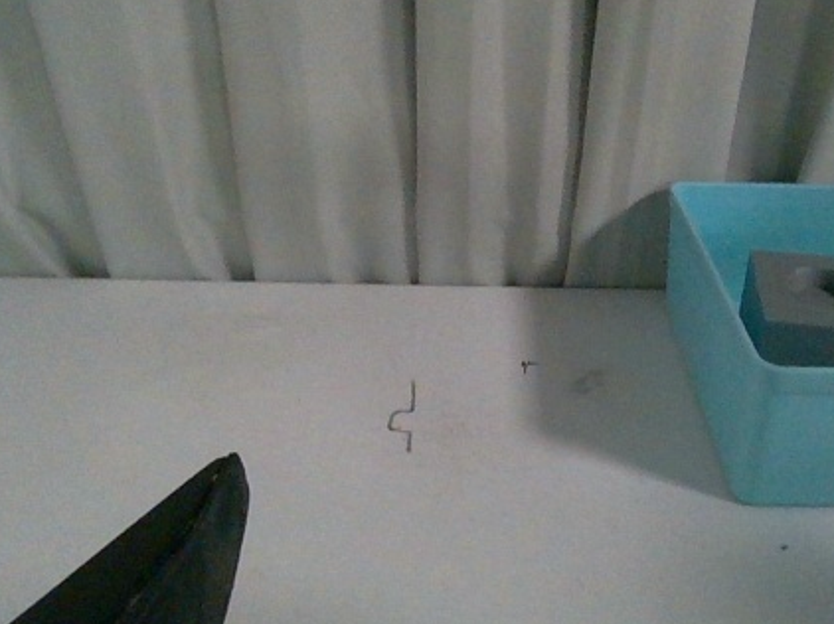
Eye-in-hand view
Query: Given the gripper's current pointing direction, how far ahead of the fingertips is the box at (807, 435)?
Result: 24.5 cm
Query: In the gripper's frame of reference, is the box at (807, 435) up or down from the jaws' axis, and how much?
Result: Down 19.9 cm
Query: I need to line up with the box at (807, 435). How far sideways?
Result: Right 16.2 cm
